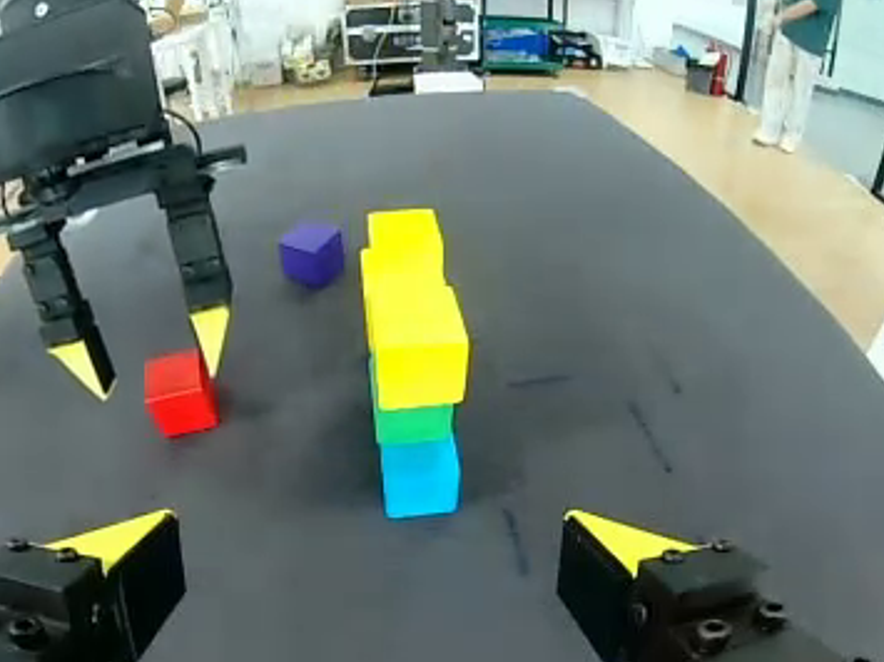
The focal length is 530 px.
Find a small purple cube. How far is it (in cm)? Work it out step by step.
Position in the image: (312, 257)
Edges: (312, 222), (312, 289)
Apparent size = 289 - 222 = 67 px
Actual size ≈ 4.5 cm
Distance from the camera = focal length · actual size / apparent size = 530 · 4.5 / 67 = 35.6 cm
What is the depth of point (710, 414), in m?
0.244
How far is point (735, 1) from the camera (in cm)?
302.5
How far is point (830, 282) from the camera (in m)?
1.537
